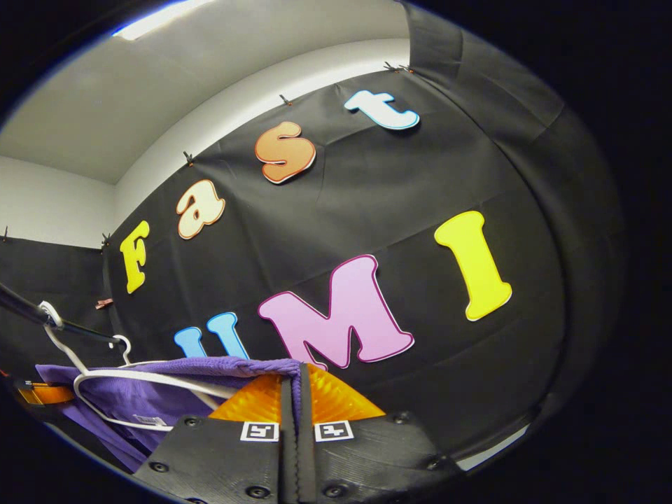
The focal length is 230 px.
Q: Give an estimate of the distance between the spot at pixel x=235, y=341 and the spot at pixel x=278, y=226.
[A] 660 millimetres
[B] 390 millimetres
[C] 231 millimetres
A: [B]
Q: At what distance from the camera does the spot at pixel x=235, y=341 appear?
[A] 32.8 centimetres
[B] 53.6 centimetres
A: [B]
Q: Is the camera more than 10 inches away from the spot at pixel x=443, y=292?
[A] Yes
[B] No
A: [A]
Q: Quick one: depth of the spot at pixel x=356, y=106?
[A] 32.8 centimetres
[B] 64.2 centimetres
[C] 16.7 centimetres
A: [B]
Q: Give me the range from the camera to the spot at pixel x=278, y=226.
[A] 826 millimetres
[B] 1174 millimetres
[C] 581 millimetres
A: [C]
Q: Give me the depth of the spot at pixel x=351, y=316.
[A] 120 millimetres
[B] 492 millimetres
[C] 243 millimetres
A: [B]
